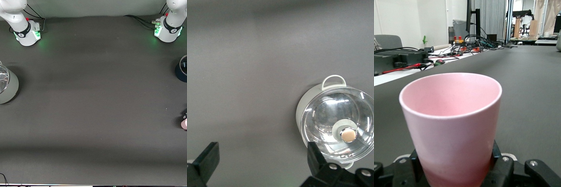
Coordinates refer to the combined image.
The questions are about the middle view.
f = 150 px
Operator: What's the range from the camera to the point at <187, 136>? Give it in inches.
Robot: Roughly 23.8 inches from the viewpoint.
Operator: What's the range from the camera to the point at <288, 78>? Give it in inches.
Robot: Roughly 22.4 inches from the viewpoint.
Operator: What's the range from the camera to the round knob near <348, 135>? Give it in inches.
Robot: Roughly 15.9 inches from the viewpoint.
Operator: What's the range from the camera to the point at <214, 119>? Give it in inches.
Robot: Roughly 23.4 inches from the viewpoint.
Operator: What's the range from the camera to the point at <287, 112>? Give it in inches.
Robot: Roughly 23.2 inches from the viewpoint.
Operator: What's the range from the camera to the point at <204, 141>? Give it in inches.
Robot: Roughly 24.0 inches from the viewpoint.
